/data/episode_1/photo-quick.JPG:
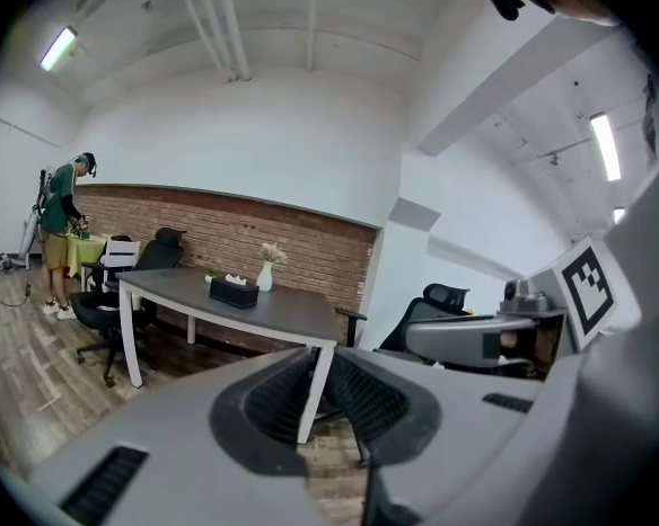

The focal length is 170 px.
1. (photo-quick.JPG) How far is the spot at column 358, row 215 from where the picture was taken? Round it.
Approximately 1.4 meters
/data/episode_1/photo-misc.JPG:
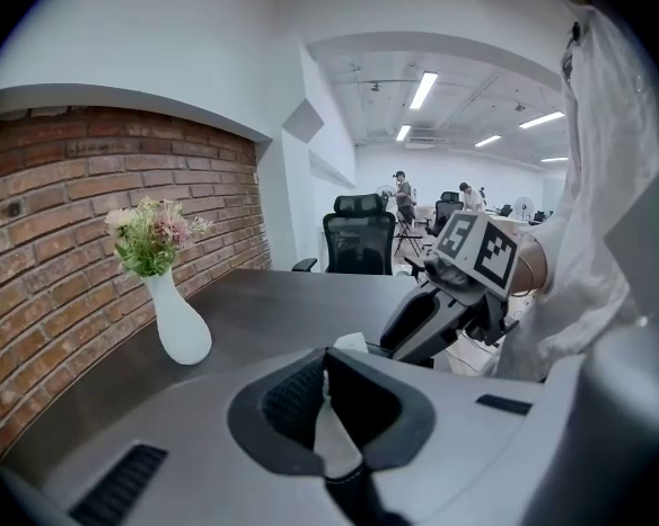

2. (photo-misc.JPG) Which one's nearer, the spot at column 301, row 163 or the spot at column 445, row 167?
The spot at column 301, row 163
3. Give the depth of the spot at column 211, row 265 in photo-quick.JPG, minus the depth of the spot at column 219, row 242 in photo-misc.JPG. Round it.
0.6 meters
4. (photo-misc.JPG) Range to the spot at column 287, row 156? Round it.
Approximately 0.9 meters
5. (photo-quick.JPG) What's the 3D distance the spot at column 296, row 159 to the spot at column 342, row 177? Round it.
Approximately 0.4 meters
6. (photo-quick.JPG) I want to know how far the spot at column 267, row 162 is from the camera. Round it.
Approximately 1.3 meters
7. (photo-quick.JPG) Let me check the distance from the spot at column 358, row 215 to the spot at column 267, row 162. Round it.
Approximately 0.9 meters
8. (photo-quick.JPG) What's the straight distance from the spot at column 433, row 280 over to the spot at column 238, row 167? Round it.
Approximately 2.1 meters
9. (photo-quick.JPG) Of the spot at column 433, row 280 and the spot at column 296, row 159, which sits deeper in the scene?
The spot at column 433, row 280
